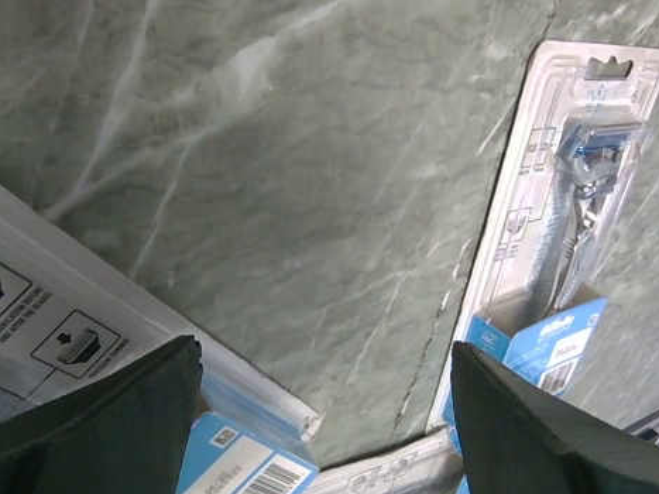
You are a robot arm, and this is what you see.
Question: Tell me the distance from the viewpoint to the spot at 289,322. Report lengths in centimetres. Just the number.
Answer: 18.8

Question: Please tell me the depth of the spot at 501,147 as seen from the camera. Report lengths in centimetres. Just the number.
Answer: 21.3

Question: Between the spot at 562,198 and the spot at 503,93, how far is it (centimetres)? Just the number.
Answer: 7.7

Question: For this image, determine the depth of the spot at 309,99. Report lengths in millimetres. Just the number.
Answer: 155

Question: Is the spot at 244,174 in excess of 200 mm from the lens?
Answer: No

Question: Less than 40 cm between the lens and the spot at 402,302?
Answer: Yes

